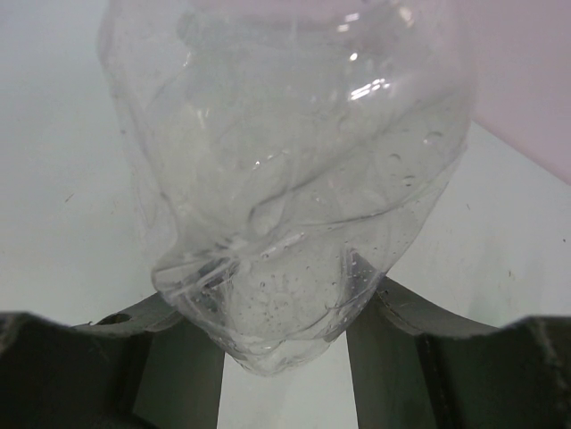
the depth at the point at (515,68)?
0.492 m

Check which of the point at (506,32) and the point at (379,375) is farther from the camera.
The point at (506,32)

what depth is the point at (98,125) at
0.365 m

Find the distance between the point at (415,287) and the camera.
0.391 m

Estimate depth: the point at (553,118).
0.515 m

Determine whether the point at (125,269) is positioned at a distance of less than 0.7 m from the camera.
Yep

